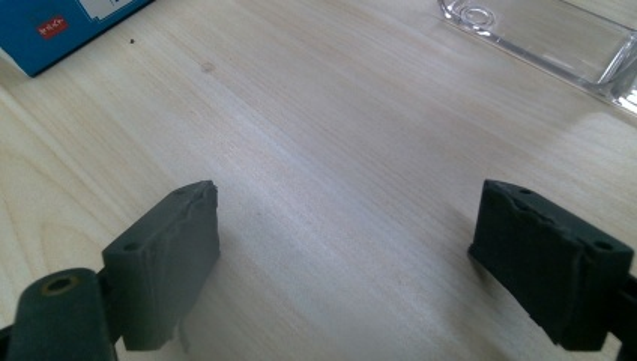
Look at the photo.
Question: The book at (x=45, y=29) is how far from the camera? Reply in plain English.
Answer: 13.2 cm.

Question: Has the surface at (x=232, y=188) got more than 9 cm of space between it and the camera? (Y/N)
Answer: Y

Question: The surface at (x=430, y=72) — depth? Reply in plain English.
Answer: The surface at (x=430, y=72) sits about 13.8 cm away.

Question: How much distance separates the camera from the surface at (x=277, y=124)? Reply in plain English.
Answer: 12.6 cm or so.

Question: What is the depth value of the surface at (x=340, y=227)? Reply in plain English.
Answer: 10.6 cm from the camera.

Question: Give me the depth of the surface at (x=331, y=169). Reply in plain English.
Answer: It's 11.6 cm away.

